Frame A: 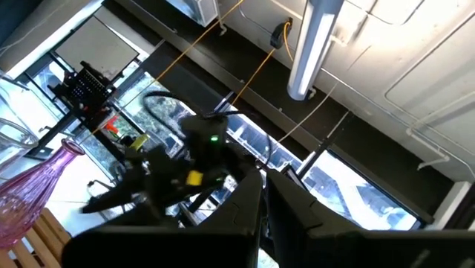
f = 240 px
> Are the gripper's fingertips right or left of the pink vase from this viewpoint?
right
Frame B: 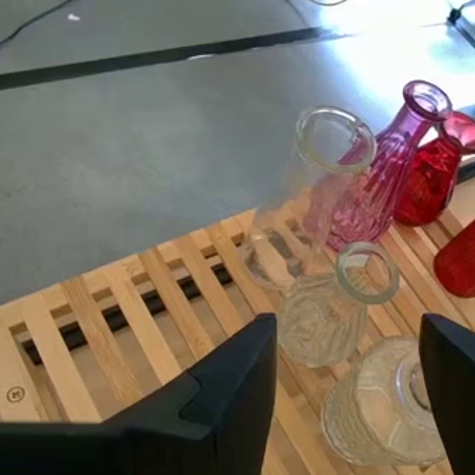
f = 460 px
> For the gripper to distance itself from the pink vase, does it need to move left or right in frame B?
left
